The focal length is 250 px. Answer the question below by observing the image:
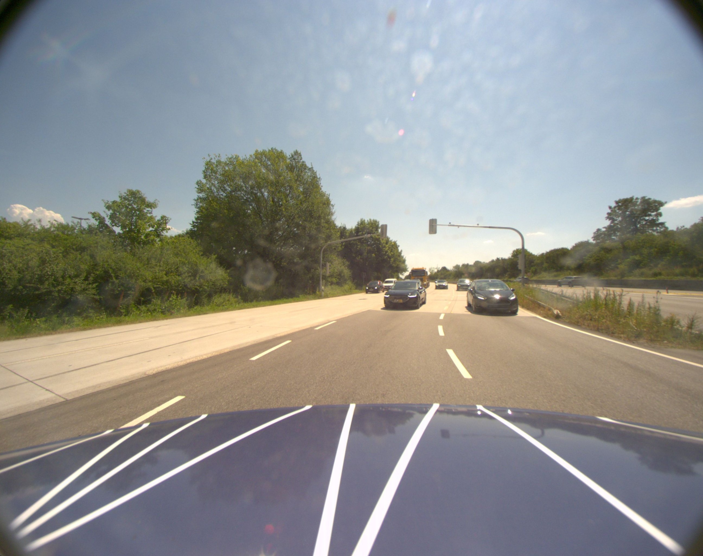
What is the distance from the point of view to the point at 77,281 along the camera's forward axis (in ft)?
37.0

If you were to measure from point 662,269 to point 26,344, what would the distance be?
51.0 m

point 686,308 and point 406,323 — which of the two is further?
point 686,308

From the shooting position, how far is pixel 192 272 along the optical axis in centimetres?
1536

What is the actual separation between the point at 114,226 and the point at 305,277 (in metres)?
15.6

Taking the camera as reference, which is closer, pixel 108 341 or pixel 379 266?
pixel 108 341

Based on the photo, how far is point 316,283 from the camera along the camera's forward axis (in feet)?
93.3

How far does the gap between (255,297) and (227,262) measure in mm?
3552

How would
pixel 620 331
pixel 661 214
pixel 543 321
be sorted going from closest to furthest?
pixel 620 331, pixel 543 321, pixel 661 214

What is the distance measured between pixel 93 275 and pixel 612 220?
65.9 m

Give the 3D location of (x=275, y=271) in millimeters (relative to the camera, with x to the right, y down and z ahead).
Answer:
(-7751, -932, 24718)

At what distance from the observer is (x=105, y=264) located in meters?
11.9

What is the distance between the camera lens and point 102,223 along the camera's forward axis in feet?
46.5

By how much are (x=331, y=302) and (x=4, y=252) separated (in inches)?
596

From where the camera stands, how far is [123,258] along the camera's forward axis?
1260cm

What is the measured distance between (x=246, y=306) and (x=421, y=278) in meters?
30.6

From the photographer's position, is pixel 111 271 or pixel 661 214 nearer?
pixel 111 271

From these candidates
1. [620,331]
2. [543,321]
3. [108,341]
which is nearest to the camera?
[620,331]

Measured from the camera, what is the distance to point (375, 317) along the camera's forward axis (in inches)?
417

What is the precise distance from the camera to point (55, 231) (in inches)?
504

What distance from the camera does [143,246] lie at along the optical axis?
16.5 m

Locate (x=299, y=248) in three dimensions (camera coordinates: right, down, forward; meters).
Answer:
(-5.28, -3.15, 24.54)

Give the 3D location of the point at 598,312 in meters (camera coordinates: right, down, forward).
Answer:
(8.25, 1.05, 8.28)
